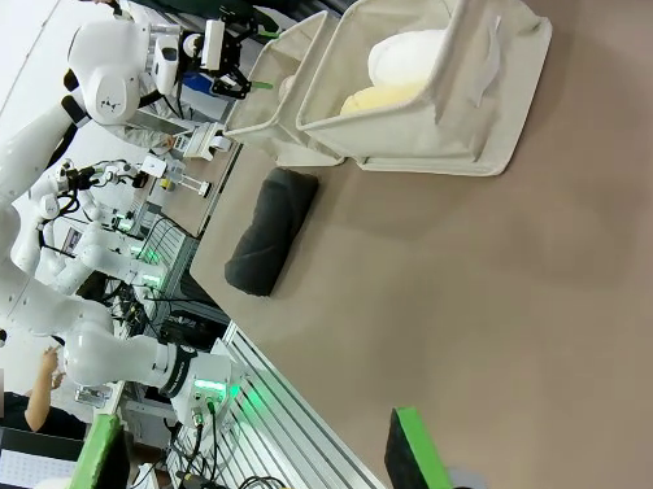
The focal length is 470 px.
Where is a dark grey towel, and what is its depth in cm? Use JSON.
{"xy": [273, 230], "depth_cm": 72.9}
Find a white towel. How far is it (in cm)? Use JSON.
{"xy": [417, 51], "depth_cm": 48.2}
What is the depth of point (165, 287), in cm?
218.4
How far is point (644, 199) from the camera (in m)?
0.271
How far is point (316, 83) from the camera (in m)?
0.598
